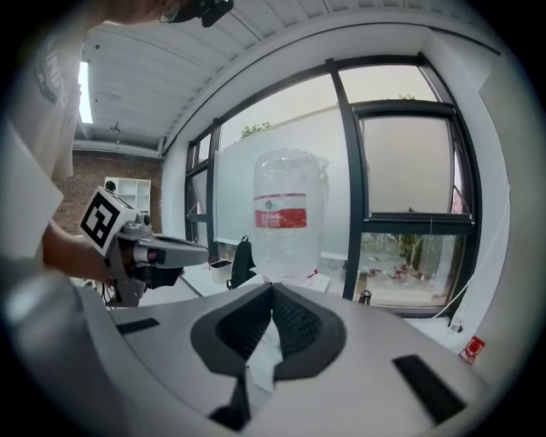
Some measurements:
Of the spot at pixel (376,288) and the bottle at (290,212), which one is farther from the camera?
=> the spot at pixel (376,288)
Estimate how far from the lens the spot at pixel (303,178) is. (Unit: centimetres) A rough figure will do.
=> 36cm
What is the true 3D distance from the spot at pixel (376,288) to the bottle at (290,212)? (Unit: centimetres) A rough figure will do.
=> 102cm
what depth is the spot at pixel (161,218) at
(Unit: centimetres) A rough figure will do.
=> 241cm
